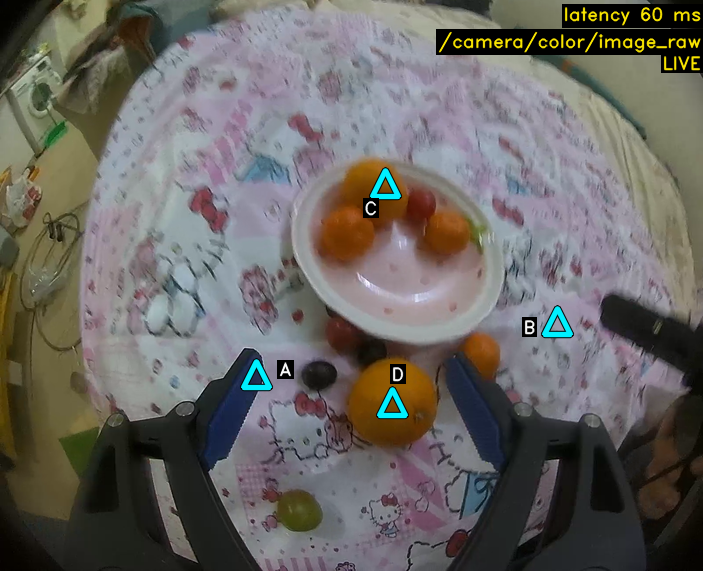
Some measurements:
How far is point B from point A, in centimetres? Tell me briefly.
About 29.9 cm.
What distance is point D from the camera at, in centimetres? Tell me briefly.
About 15.2 cm from the camera.
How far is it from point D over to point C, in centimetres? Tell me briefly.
Roughly 17.2 cm.
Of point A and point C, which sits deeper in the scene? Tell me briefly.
Point C is farther.
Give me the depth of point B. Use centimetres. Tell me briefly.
23.6 cm or so.
